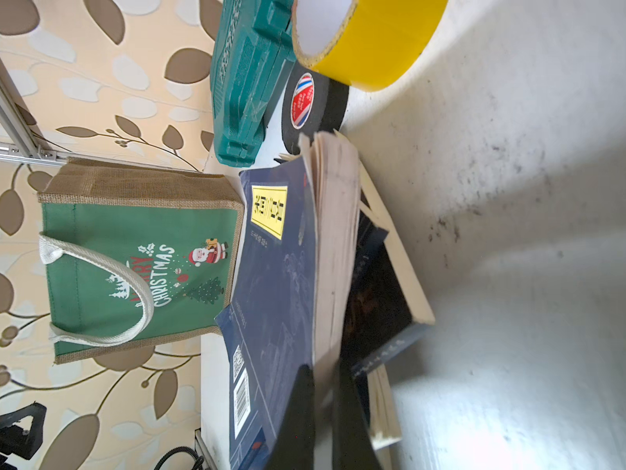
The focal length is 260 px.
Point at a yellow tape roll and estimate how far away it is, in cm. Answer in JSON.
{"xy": [376, 44], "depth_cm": 14.4}
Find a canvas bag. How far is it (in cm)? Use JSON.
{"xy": [139, 239], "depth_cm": 39.2}
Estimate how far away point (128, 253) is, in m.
0.391
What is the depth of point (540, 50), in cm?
10.1
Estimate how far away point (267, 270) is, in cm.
17.1
